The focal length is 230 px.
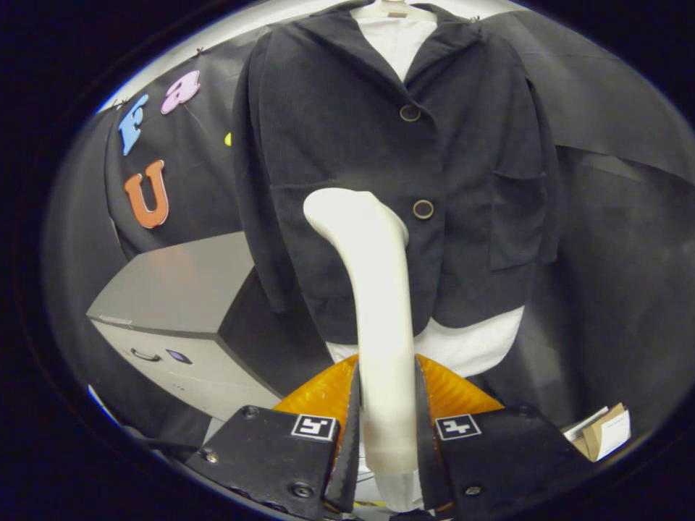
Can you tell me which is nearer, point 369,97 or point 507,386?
point 369,97

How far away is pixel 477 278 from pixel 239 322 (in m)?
0.32

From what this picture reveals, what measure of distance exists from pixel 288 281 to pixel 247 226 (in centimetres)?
10.9

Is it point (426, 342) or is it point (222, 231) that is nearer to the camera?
point (426, 342)

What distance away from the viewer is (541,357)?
0.58 meters

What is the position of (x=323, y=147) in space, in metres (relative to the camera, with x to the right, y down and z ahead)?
(-0.031, -0.134, 0.216)

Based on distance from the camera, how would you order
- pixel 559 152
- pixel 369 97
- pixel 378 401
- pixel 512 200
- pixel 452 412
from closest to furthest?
pixel 452 412 < pixel 378 401 < pixel 369 97 < pixel 512 200 < pixel 559 152

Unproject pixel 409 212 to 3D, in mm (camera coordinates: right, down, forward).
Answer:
(66, -61, 244)

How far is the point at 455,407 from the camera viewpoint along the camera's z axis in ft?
0.24

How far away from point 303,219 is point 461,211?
180mm

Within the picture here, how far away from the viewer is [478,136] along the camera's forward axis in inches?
8.08

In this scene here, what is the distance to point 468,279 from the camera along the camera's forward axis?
276mm

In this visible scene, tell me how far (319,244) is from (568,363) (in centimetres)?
90.8

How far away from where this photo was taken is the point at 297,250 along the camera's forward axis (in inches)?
10.42

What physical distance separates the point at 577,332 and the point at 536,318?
205 mm

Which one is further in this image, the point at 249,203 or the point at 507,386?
the point at 507,386

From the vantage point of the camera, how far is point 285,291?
34.2 centimetres

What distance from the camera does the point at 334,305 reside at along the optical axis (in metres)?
0.30

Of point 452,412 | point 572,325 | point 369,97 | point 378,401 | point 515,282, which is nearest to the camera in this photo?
point 452,412

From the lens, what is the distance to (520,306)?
0.29 metres

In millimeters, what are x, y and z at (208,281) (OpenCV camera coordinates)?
(-224, 36, 319)

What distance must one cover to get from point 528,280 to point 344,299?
27.6 centimetres

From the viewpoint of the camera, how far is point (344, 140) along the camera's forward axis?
0.697 feet
